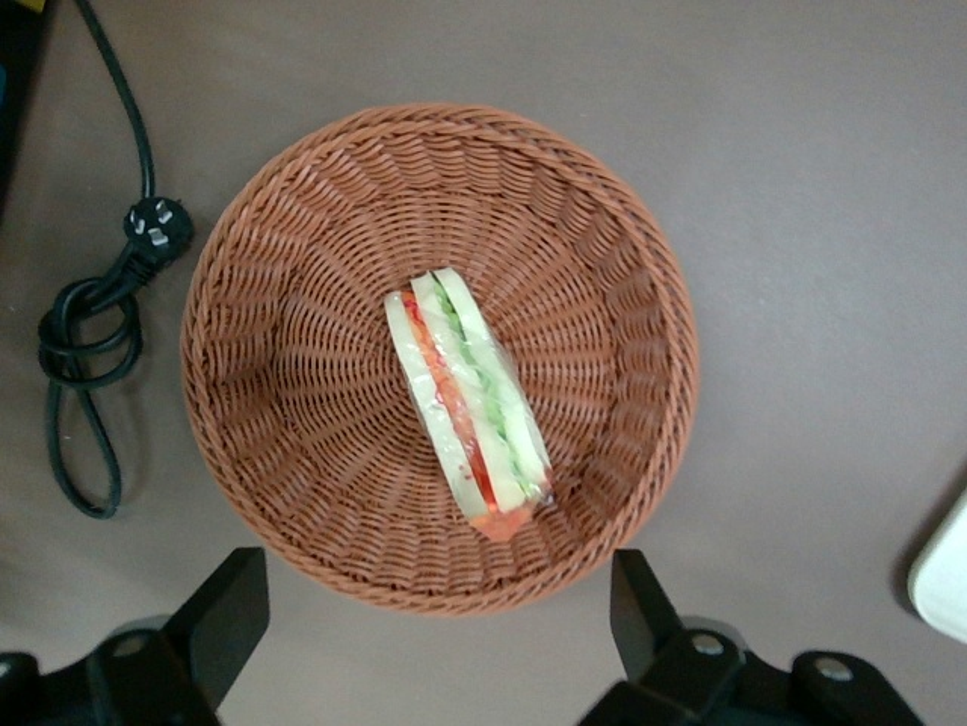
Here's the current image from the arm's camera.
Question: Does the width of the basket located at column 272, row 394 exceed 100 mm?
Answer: yes

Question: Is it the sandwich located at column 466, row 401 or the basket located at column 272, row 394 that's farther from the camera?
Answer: the basket

